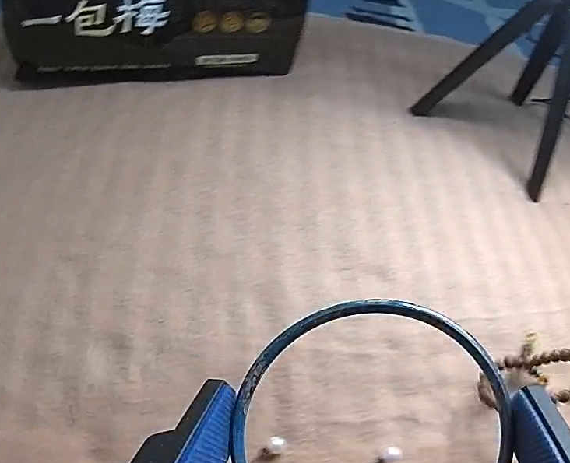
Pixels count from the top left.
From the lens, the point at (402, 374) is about 23.8 cm away.
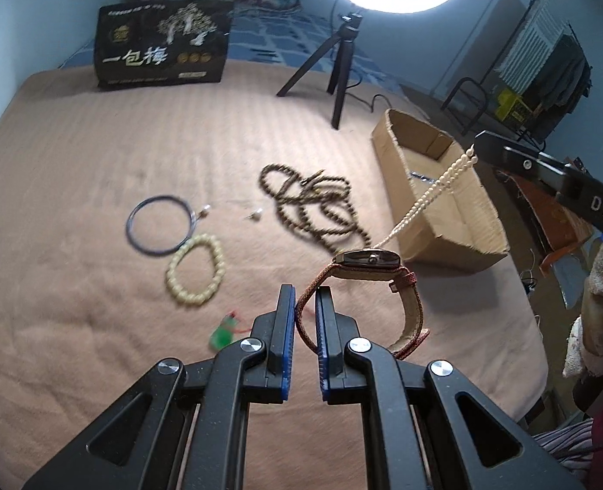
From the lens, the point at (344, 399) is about 6.7 cm away.
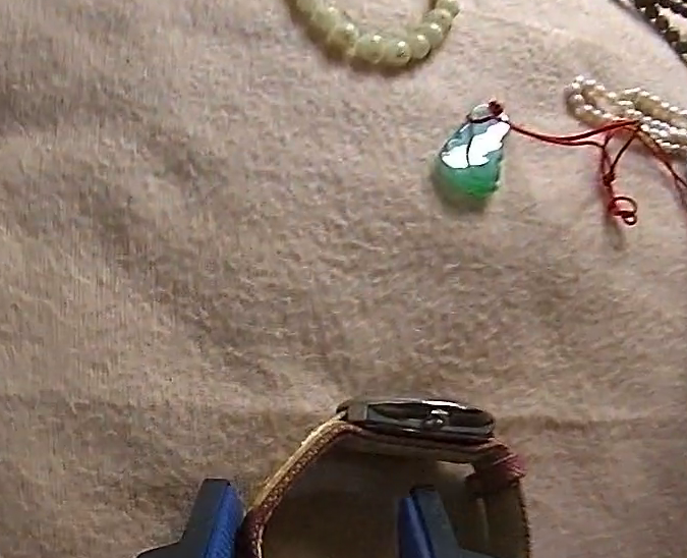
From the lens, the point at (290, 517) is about 11.9 cm away.
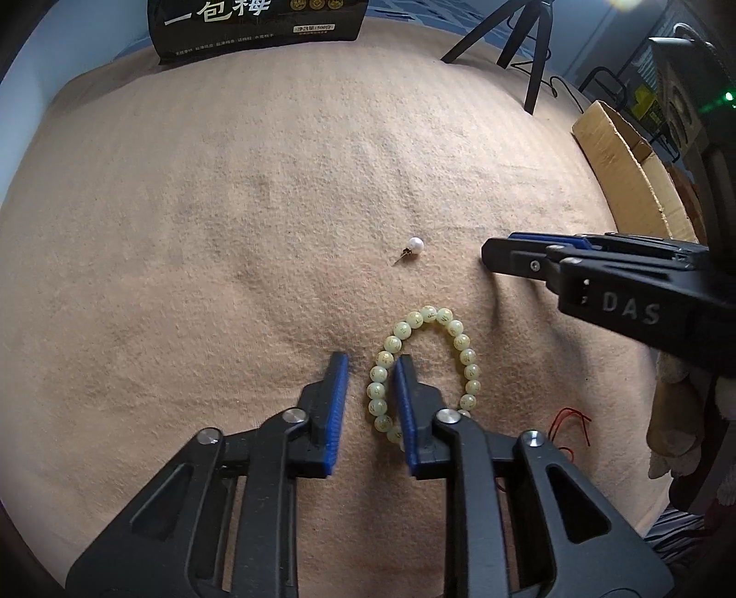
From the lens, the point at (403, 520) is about 9.7 cm away.
